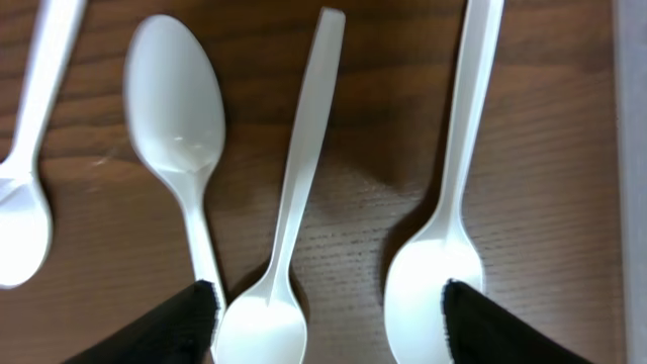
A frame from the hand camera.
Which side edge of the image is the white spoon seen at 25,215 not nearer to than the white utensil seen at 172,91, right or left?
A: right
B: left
A
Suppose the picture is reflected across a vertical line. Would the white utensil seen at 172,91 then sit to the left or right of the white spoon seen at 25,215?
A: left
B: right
A
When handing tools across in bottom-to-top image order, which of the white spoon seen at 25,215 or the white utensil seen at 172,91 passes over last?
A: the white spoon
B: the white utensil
B
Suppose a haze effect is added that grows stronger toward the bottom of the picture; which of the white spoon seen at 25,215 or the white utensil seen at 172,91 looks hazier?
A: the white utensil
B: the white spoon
B
